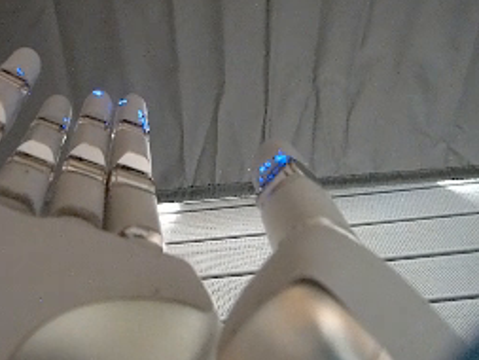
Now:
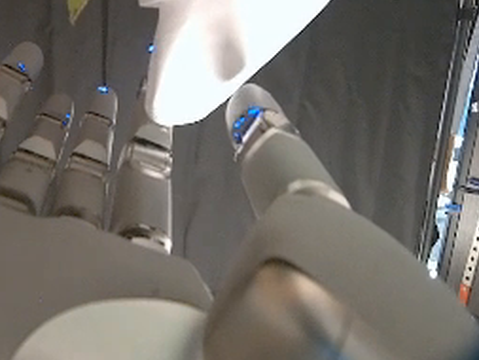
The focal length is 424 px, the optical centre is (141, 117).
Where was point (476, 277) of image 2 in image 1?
out of view
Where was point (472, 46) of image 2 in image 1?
out of view
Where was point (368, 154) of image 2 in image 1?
out of view
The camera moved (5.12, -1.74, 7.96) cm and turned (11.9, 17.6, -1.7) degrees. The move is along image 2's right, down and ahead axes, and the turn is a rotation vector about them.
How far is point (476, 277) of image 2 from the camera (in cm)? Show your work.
Same point in image 1: out of view, so can't triangulate
Estimated depth ≈ 166.9 cm
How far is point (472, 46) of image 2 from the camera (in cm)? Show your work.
Same point in image 1: out of view, so can't triangulate
Estimated depth ≈ 108.5 cm
